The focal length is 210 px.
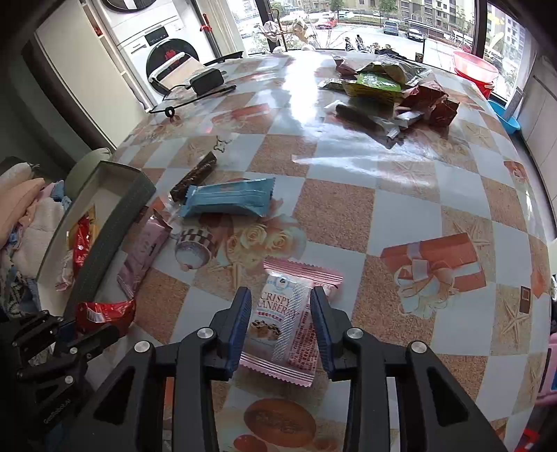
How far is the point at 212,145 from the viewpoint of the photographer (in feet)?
0.82

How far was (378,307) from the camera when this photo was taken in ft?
0.44

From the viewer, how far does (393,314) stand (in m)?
0.13

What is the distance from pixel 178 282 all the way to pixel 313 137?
0.20 meters

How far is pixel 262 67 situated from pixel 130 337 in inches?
20.86

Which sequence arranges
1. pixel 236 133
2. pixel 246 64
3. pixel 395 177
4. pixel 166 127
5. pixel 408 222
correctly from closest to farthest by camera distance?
pixel 408 222 → pixel 395 177 → pixel 236 133 → pixel 166 127 → pixel 246 64

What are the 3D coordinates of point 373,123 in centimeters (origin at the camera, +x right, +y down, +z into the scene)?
(10.3, -12.8, 19.9)

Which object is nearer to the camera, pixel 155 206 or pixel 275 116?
pixel 155 206

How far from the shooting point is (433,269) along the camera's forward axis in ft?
0.44

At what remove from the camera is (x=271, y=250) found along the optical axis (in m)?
0.17

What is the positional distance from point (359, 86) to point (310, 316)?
256 mm

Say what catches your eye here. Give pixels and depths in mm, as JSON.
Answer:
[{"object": "cranberry pack", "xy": [289, 323], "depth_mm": 122}, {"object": "tablecloth", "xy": [348, 216], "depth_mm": 167}]

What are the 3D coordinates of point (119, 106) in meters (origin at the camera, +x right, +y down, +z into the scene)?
(-0.774, -0.631, 0.660)

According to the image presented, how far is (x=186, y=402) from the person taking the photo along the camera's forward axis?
1.71 inches

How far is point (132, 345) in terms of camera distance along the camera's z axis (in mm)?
154

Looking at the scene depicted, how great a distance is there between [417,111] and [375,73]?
0.466ft

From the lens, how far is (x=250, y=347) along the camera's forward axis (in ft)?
0.41

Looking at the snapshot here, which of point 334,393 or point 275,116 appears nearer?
point 334,393
